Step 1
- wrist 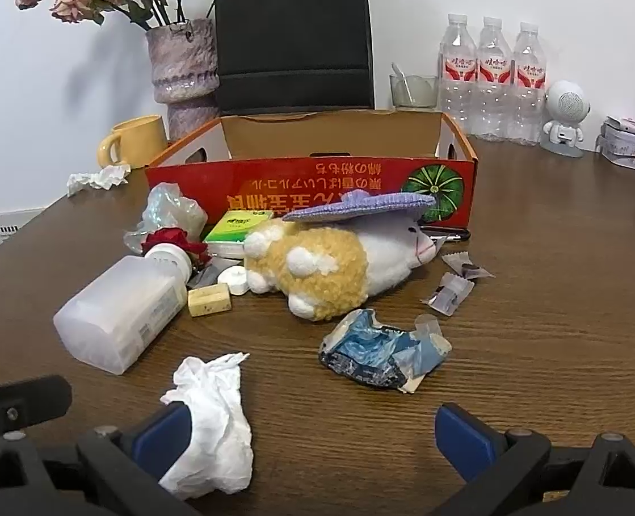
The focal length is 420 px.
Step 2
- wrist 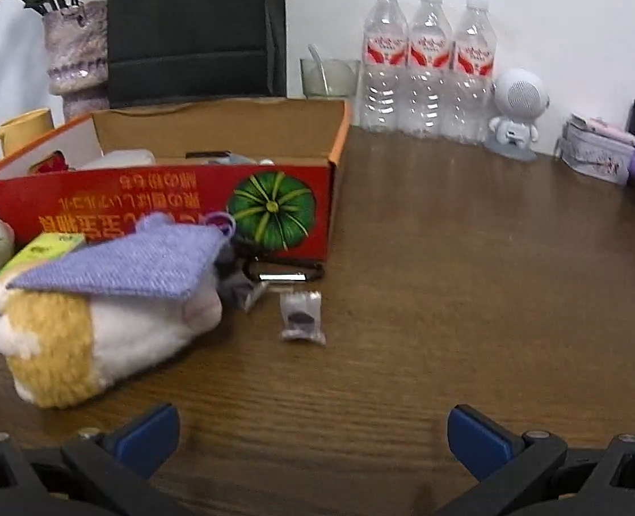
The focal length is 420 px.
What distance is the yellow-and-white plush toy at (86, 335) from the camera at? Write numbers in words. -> sixteen centimetres
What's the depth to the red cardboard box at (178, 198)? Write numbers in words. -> twenty-eight centimetres
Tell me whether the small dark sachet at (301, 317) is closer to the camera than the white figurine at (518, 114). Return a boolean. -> true
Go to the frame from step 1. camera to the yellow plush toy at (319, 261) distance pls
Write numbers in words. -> twenty-six centimetres
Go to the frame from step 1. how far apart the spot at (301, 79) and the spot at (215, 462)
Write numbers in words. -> sixty-two centimetres
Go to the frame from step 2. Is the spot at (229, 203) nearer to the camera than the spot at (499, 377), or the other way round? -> the spot at (499, 377)
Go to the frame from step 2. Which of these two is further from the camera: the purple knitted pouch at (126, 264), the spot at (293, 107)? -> the spot at (293, 107)
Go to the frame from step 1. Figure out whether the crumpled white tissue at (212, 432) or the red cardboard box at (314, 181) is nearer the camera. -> the crumpled white tissue
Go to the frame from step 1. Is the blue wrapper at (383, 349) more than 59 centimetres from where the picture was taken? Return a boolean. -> false
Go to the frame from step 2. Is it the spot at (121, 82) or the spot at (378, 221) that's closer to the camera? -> the spot at (378, 221)
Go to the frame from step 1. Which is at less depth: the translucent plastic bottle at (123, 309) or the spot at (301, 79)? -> the translucent plastic bottle at (123, 309)
